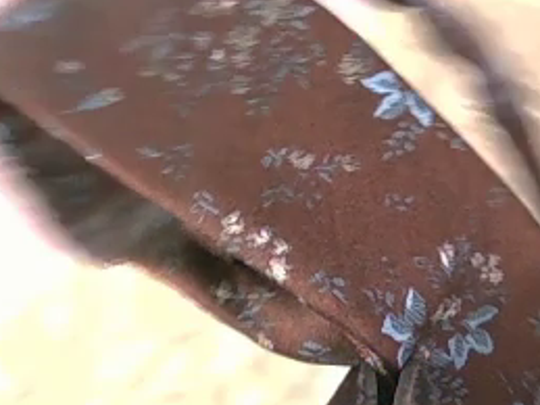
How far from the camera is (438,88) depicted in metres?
0.554

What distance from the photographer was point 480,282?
13.8 cm

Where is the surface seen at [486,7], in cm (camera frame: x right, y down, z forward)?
(15.0, -13.5, 56.5)

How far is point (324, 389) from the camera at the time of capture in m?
0.515

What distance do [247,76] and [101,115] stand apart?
26 mm

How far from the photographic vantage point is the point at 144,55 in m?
0.156

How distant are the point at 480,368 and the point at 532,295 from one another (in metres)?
0.017

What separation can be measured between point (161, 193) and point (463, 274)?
52 mm

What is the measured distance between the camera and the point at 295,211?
0.453 ft

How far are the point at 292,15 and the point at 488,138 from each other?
38.4 centimetres

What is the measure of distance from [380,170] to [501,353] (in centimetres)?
3.8

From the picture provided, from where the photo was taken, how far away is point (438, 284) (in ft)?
0.447

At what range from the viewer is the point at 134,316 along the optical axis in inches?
24.46

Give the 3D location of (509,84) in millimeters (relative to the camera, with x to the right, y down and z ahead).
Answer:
(157, -78, 530)

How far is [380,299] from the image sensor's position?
0.434ft

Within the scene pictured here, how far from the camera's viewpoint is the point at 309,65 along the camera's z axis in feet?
0.506

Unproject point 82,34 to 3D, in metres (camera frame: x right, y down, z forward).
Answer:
(-0.033, -0.030, 0.159)
